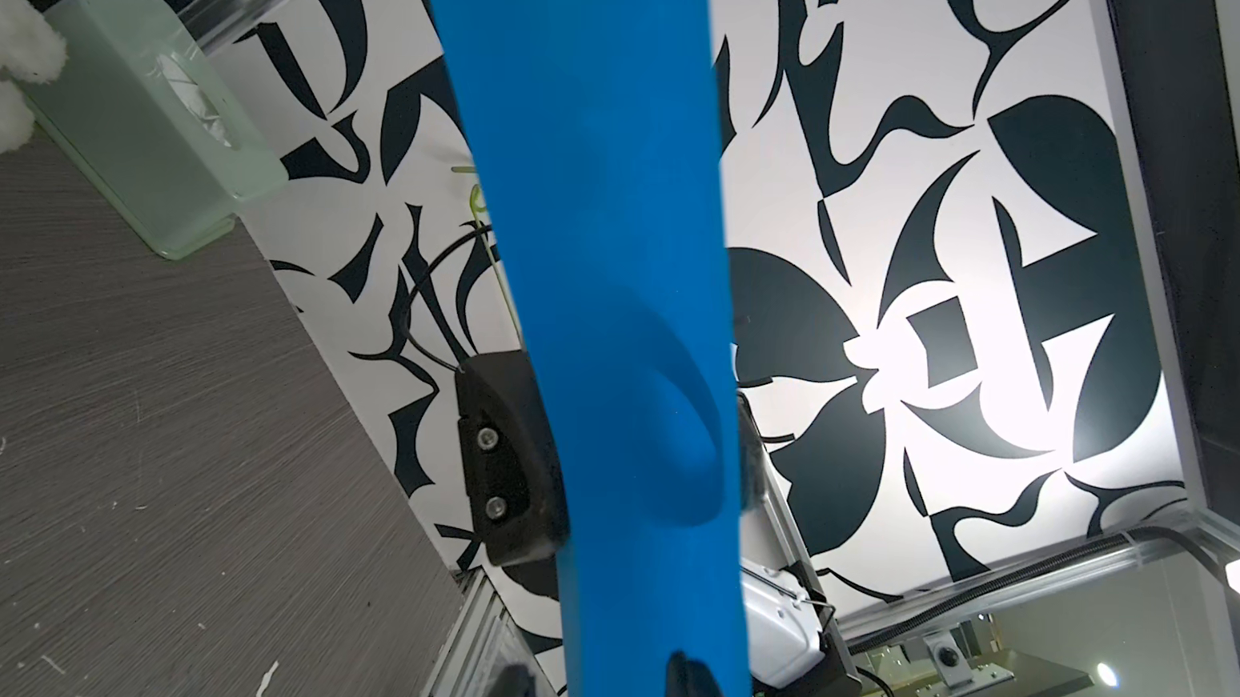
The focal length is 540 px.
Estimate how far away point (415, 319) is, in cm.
72.4
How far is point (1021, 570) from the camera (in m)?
0.714
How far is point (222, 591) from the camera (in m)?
0.455
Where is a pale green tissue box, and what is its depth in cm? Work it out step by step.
Position in the image: (141, 113)
Opposite edges: (76, 164), (212, 67)
Span in the image = √((212 − 76)² + (164 − 67)²) = 167 px
Actual span ≈ 15.1 cm
Depth = focal length × actual span ÷ span in the image = 540 × 15.1 ÷ 167 = 48.8 cm
